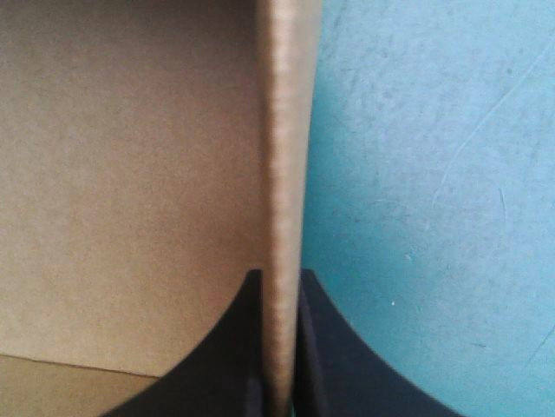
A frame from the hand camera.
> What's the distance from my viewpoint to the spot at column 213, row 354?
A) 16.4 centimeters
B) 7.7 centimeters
B) 7.7 centimeters
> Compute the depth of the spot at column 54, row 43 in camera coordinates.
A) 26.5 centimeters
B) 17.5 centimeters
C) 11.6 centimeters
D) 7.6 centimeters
B) 17.5 centimeters
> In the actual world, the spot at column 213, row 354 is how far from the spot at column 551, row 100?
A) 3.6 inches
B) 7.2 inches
B) 7.2 inches
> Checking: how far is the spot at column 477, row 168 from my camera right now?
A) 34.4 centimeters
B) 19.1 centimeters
B) 19.1 centimeters
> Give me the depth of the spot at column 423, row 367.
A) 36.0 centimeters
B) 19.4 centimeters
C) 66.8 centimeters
B) 19.4 centimeters
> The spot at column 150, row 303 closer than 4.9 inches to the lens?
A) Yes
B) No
B) No
